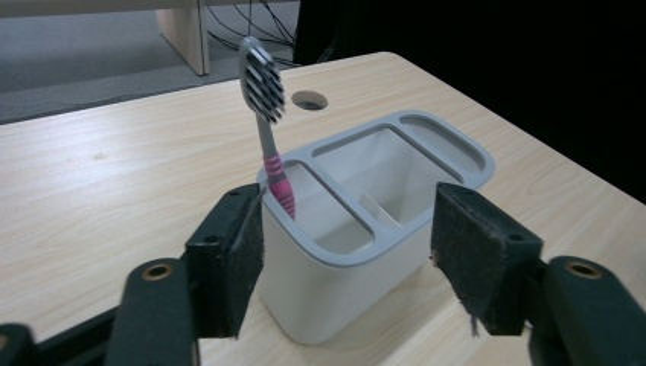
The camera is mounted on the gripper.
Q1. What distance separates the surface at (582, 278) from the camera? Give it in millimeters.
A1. 60 millimeters.

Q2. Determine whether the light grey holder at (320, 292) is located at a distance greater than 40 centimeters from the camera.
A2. Nope.

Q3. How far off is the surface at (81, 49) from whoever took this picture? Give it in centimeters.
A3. 159.2 centimeters.

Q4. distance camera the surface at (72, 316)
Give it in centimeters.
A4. 21.2 centimeters.

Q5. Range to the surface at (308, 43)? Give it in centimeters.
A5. 156.8 centimeters.

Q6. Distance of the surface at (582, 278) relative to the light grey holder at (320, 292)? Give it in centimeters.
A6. 11.7 centimeters.

